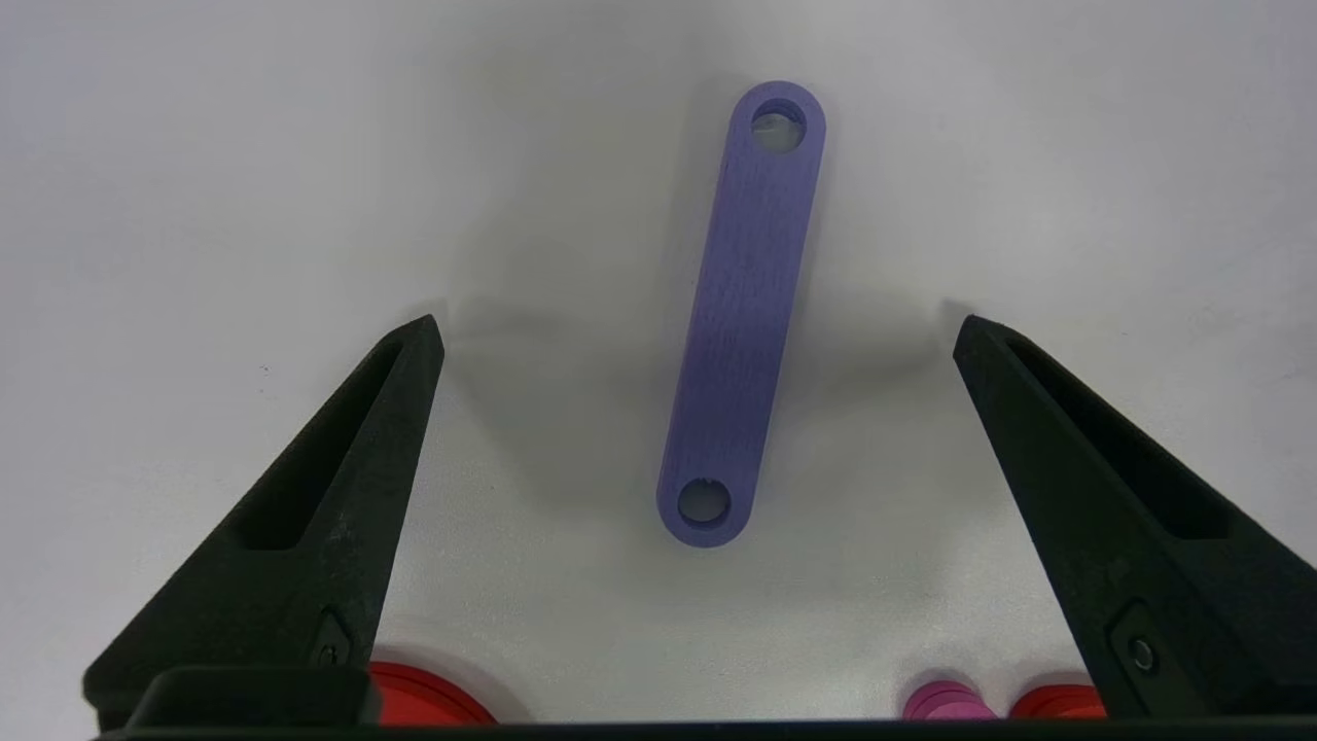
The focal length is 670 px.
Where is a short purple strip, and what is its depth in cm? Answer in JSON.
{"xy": [741, 309], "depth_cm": 12.3}
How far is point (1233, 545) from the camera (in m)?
0.071
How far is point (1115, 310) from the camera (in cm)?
13.4
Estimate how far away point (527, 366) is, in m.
0.134
